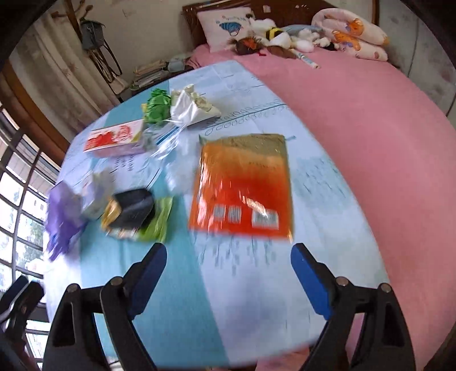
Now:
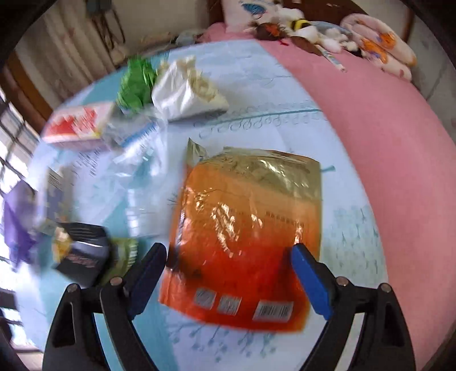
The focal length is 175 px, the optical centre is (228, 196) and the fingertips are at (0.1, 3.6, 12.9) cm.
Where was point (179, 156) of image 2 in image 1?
[194, 146]
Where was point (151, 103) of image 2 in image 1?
[170, 117]
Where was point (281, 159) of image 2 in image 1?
[257, 137]
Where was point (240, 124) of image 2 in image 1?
[230, 123]
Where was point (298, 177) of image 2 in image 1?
[269, 145]
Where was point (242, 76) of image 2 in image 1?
[228, 92]
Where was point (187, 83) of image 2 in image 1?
[193, 101]
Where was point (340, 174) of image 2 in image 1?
[301, 140]
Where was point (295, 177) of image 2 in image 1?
[267, 145]
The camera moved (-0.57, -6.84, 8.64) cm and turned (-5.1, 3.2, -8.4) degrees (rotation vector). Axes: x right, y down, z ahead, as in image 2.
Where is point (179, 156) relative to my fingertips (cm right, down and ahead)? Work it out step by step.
In image 1: (194, 146)
Lens distortion: too large to triangulate
Depth ≈ 16.7 cm
Right of the camera ≈ -4.9 cm
Down from the camera ≈ -4.0 cm
From the fingertips = (right, down, depth) - fingertips = (-4.9, -4.0, 16.7) - (0.1, 3.6, 12.9) = (-5.0, -7.6, 3.8) cm
Is that point where the fingertips would close? no
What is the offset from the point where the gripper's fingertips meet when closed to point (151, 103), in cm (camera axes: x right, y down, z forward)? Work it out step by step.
In image 1: (170, 117)
Lens distortion: too large to triangulate
Depth ≈ 17.2 cm
Right of the camera ≈ -9.2 cm
Down from the camera ≈ -11.0 cm
From the fingertips = (right, down, depth) - fingertips = (-9.2, -11.0, 17.2) - (0.1, 3.6, 12.9) = (-9.3, -14.6, 4.3) cm
Is that point where the fingertips would close? no
